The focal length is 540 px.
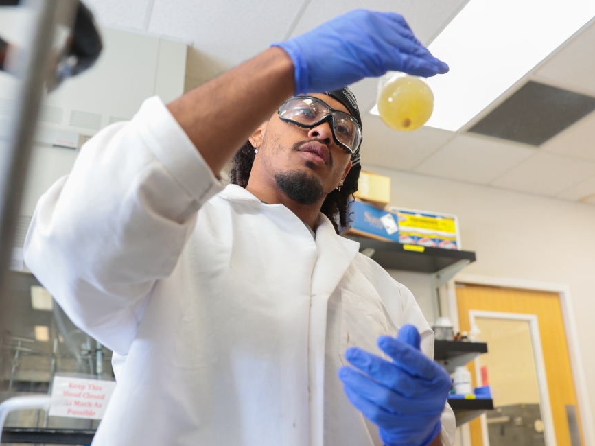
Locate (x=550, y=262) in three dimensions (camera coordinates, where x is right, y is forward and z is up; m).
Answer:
(1.82, 3.87, -0.28)

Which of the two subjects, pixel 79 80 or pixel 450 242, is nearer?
pixel 79 80

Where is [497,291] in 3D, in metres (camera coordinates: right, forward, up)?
(1.34, 3.61, -0.46)

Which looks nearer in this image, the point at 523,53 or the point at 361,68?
the point at 361,68

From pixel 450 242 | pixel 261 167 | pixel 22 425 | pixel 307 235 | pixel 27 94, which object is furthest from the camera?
pixel 450 242

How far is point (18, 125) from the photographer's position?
252mm

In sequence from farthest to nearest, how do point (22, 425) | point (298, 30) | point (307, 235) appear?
point (298, 30)
point (22, 425)
point (307, 235)

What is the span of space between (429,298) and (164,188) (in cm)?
301

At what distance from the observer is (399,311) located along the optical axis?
1.20 m

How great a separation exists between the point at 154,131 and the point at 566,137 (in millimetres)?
3251

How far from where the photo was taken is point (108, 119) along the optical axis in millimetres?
2319

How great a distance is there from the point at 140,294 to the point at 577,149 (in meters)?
3.38

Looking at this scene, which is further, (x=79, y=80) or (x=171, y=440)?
(x=79, y=80)

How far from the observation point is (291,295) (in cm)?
94

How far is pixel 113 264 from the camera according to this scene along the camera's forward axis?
0.61 m

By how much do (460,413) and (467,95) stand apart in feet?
5.64

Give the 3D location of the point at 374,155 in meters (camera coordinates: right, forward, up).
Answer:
(0.51, 3.53, 0.44)

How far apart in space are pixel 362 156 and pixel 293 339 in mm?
2728

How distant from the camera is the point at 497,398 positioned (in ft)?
10.7

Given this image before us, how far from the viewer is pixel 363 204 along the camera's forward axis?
296 centimetres

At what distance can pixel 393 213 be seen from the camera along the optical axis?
10.2 ft

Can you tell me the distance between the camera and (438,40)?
254 centimetres

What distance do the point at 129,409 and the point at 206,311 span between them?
7.3 inches
